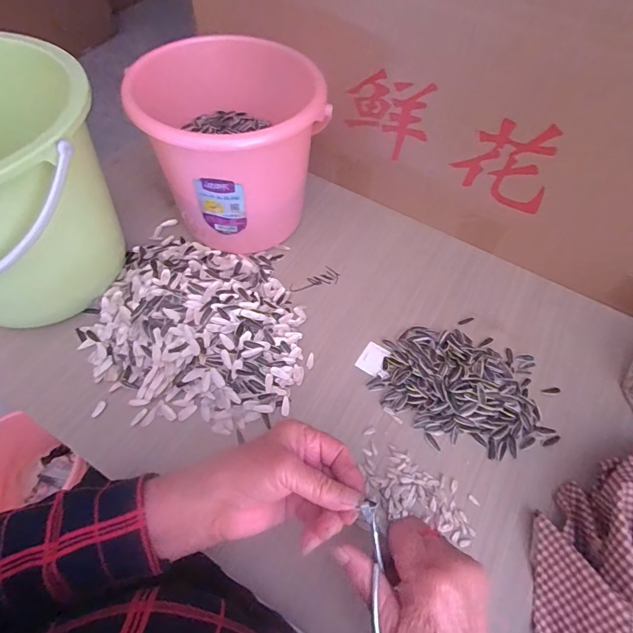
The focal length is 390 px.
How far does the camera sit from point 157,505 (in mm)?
272

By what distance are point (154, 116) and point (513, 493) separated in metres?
0.604

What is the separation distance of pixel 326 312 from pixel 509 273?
271mm

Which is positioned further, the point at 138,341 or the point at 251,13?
the point at 251,13

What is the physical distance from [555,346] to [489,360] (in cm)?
9.9

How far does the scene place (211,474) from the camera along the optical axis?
279 mm

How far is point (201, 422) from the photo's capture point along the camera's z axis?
42.1 cm

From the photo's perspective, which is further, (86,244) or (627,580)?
(86,244)

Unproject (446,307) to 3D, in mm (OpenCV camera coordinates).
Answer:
(171, -12, 516)

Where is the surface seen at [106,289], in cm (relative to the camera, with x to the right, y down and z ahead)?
(-26.0, -3.3, 48.8)

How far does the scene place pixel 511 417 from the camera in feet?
1.413

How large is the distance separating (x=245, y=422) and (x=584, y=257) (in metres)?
0.468

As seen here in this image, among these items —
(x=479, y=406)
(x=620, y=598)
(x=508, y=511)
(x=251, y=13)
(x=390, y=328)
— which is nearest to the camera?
(x=620, y=598)

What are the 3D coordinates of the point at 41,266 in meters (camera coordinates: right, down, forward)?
(-0.299, -0.055, 0.428)

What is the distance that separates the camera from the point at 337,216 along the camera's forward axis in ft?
1.959

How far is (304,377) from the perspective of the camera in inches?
17.83

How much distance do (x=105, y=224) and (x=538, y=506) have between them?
0.559 metres

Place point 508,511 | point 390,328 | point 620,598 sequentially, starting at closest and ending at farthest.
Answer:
point 620,598
point 508,511
point 390,328

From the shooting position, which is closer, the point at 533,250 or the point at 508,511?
the point at 508,511

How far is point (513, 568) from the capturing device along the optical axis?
0.360 meters

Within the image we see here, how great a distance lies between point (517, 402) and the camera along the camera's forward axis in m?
0.440

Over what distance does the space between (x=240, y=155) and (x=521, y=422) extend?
41.5 cm

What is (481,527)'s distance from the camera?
1.237 ft
